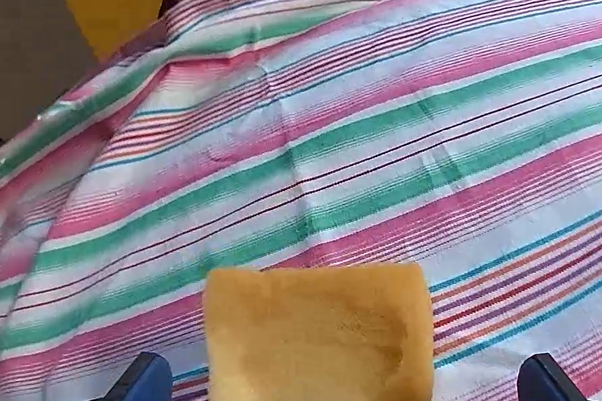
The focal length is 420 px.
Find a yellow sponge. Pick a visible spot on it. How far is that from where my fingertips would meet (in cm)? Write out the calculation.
Where the fingertips would meet: pixel (347, 348), depth ~ 12.9 cm
Yellow sponge: pixel (318, 348), depth ~ 12.6 cm
Forward = object depth - fingertip depth = 12.6 - 12.9 = -0.3 cm
Right of the fingertips ~ -0.9 cm
Down from the fingertips ~ -0.1 cm
Total distance = sqrt(forward**2 + right**2 + down**2) = sqrt((-0.3)**2 + (-0.9)**2 + (-0.1)**2) = 1.0 cm
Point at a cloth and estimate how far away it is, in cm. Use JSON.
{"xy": [549, 164], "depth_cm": 18.5}
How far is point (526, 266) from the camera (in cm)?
16.5
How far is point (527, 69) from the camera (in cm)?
22.0
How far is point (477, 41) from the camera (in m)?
0.24
